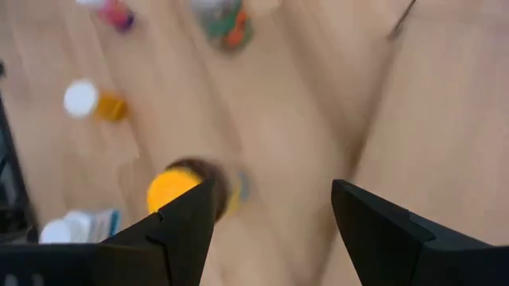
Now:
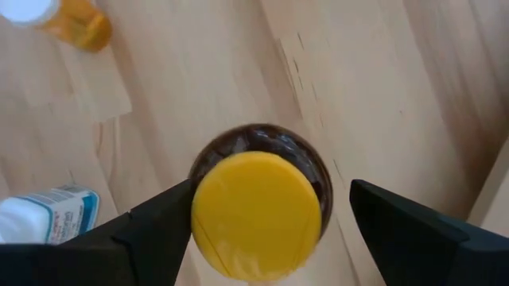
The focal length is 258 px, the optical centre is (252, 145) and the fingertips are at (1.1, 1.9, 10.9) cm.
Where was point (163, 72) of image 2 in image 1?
[158, 130]
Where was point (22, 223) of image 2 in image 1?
[78, 226]
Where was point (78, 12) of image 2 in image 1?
[110, 99]
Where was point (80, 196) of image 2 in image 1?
[108, 211]
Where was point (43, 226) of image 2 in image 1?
[88, 227]
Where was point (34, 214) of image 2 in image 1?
[84, 220]
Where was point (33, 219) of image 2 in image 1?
[84, 224]
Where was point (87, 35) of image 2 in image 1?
[114, 111]
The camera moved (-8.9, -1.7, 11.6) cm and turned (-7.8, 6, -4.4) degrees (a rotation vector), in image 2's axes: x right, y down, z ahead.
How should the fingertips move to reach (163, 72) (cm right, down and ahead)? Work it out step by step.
Match in image 1: (158, 130)
Lens distortion: small
Without the rotation = (158, 130) rotated by (7.8, -6, 4.4) degrees = (127, 84)
Parallax in x = 127 - 163 = -36 px
Pixels from centre = 127 - 252 = -125 px
Depth = (focal length * move right - pixels from centre * move ahead) / parallax = (258 * (-8.9) - (-125) * 11.6) / (-36) = (-2296.2 - (-1450)) / (-36) = -846.2 / (-36) = 23.5 cm
Right of the camera = (x - centre x) * depth / focal length = (163 - 252) * 23.5 / 258 = -8.1 cm
Down from the camera = (y - centre y) * depth / focal length = (72 - 145) * 23.5 / 258 = -6.6 cm
From the fingertips = (right, down, depth) - fingertips = (-8.1, -6.6, 23.5) - (1.1, 1.9, 10.9) = (-9.2, -8.5, 12.6) cm
Between the fingers? no
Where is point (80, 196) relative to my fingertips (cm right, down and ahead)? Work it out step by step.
Match in image 1: (108, 211)
Lens distortion: small
Without the rotation = (108, 211) rotated by (7.8, -6, 4.4) degrees = (71, 165)
Parallax in y = 165 - 196 = -31 px
Pixels from centre = 165 - 145 = 20 px
Depth = (focal length * move down - pixels from centre * move ahead) / parallax = (258 * (-1.7) - 20 * 11.6) / (-31) = (-438.6 - 232) / (-31) = -670.6 / (-31) = 21.6 cm
Right of the camera = (x - centre x) * depth / focal length = (80 - 252) * 21.6 / 258 = -14.4 cm
Down from the camera = (y - centre y) * depth / focal length = (196 - 145) * 21.6 / 258 = 4.3 cm
From the fingertips = (right, down, depth) - fingertips = (-14.4, 4.3, 21.6) - (1.1, 1.9, 10.9) = (-15.5, 2.4, 10.7) cm
Between the fingers? no
